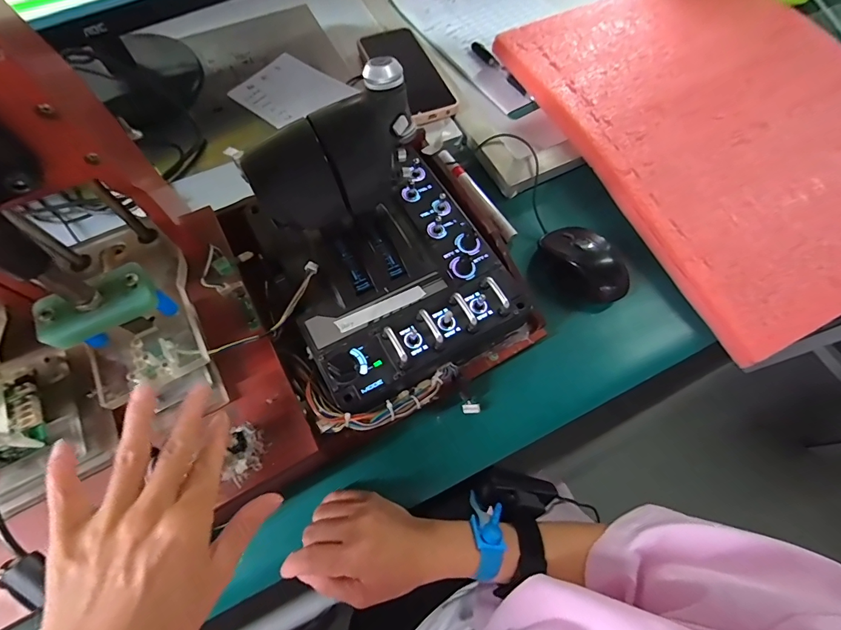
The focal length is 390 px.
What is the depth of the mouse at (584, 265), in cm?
41.1
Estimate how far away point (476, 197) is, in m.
0.447
